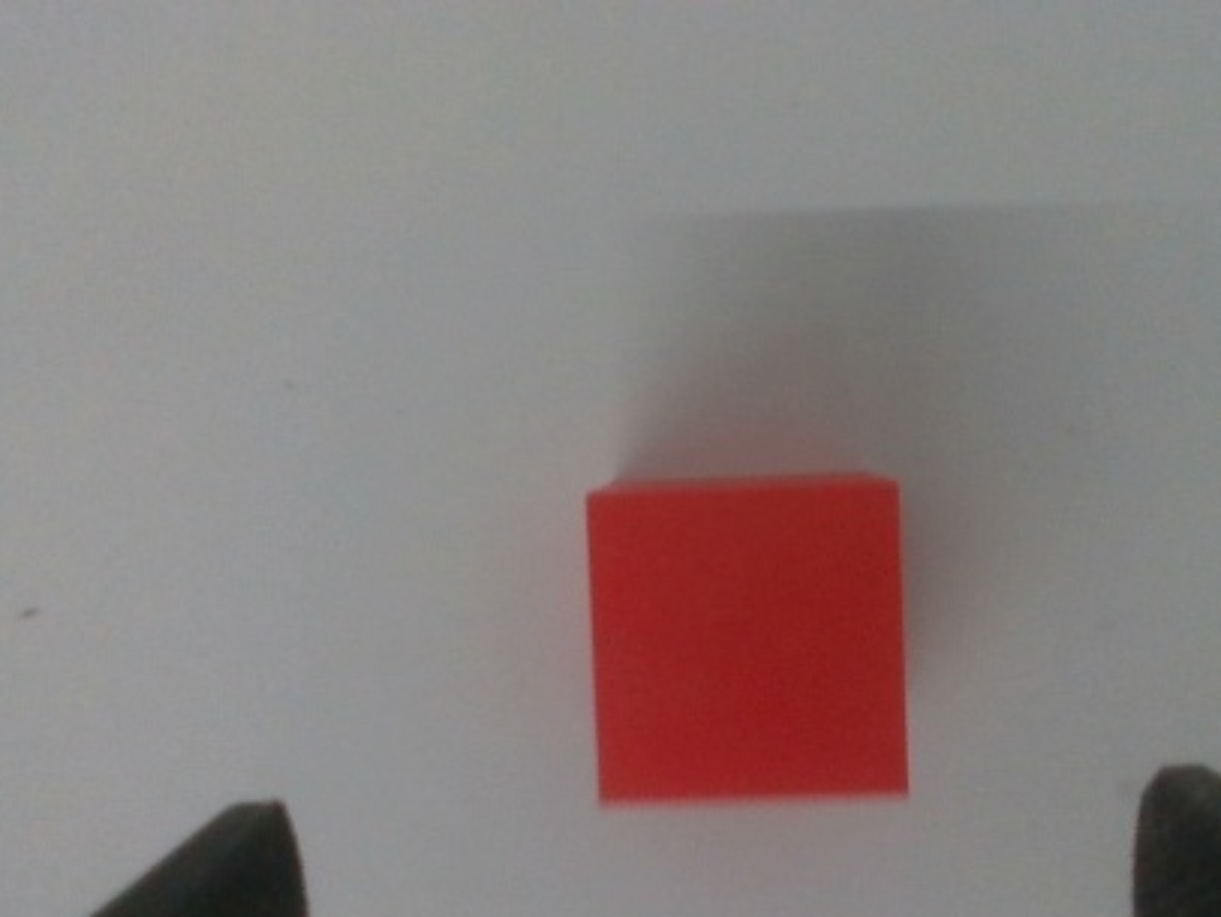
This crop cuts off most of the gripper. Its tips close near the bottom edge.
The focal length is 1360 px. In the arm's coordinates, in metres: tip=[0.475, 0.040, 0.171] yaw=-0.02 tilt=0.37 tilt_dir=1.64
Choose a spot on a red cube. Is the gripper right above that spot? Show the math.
Red cube: at (747, 638)
Where the gripper would land: (746, 723)
Gap right in the image: about 0.001 m
Gap up in the image: about 0.013 m
Image right, in the arm's axes = (cos(yaw), sin(yaw)) = (cos(-0.02), sin(-0.02)) = (1.000, -0.020)
Image up, in the arm's axes = (-sin(yaw), cos(yaw)) = (0.020, 1.000)
Move = gap right * image right + gap up * image up = 0.001 * (1.000, -0.020) + 0.013 * (0.020, 1.000) = (0.001, 0.013) m
Target = tip + move = (0.475, 0.040) + (0.001, 0.013) = (0.476, 0.053) m
Distance to move = sqrt(0.001^2 + 0.013^2) = 0.013 m
Lined up (within 0.02 m)? 0.013 < 0.02, so yes
